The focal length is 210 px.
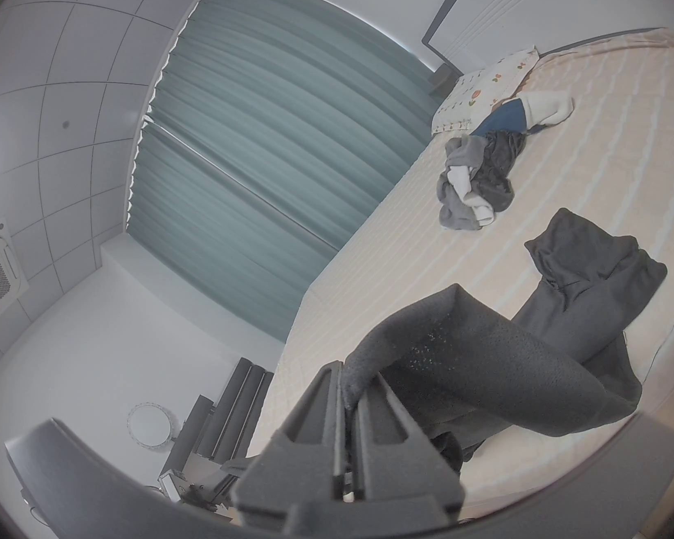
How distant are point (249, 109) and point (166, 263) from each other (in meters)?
2.233

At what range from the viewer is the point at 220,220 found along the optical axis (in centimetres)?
197.7

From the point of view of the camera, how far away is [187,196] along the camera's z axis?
187.0cm

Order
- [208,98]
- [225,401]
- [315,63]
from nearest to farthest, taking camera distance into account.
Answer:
[315,63]
[208,98]
[225,401]

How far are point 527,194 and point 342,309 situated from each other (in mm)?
740

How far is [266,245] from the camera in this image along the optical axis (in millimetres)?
2071

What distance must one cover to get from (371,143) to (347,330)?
142.3 cm

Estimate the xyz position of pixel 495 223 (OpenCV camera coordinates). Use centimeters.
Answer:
(34.3, -9.4, 38.3)

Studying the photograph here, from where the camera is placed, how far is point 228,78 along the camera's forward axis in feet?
4.109

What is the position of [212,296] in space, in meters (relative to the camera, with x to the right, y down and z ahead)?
(-1.642, 0.378, 2.573)

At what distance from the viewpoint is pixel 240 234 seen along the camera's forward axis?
2.039m

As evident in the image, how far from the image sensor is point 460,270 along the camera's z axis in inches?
16.52

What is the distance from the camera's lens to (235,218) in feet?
6.382

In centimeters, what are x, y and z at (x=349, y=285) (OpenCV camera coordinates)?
(5.9, 7.5, 97.7)

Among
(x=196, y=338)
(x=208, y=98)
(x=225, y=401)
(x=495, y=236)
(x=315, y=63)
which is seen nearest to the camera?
(x=495, y=236)

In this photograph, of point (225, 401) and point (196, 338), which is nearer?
point (225, 401)

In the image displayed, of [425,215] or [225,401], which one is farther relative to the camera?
[225,401]

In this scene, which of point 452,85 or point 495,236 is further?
point 452,85

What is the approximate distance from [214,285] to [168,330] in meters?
0.860

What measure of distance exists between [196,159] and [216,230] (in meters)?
0.750

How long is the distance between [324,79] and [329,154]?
596 millimetres

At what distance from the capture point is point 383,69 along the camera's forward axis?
45.69 inches

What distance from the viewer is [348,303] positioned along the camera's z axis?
872 millimetres
